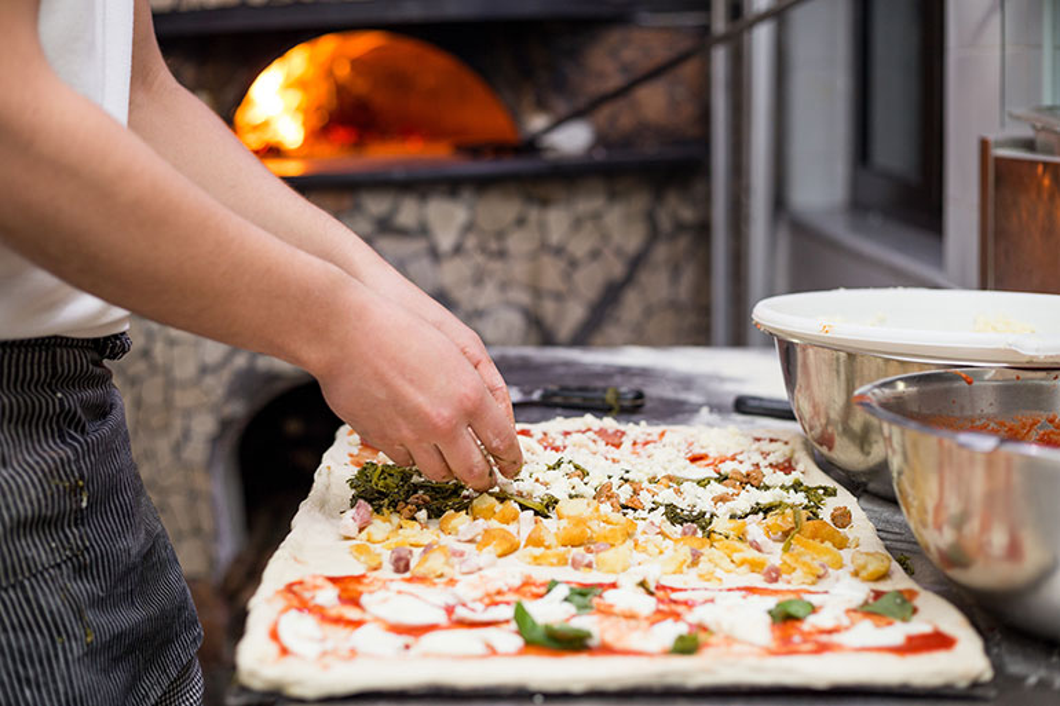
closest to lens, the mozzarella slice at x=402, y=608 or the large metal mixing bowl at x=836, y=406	the mozzarella slice
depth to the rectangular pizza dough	86 cm
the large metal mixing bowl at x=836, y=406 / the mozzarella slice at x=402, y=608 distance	36 cm
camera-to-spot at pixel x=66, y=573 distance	97 cm
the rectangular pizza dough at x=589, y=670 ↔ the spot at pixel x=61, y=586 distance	33 cm
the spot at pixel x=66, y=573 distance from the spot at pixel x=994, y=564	54 cm
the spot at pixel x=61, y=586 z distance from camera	96 cm
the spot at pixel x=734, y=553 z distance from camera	99 cm
